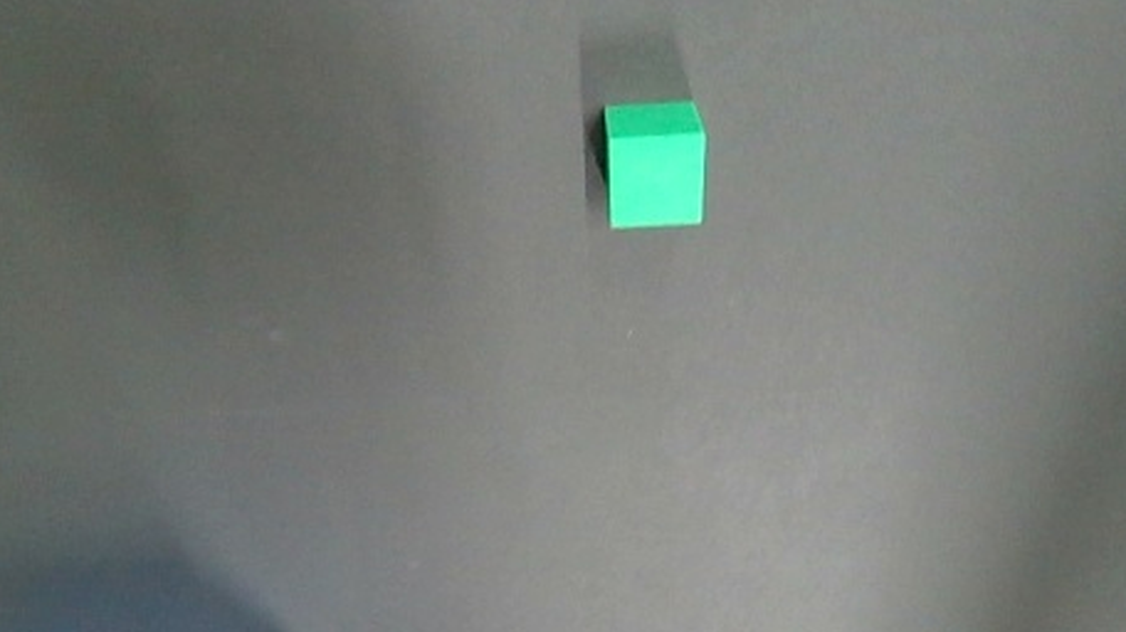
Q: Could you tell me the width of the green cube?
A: 1.4 inches
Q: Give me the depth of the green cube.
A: 13.8 inches
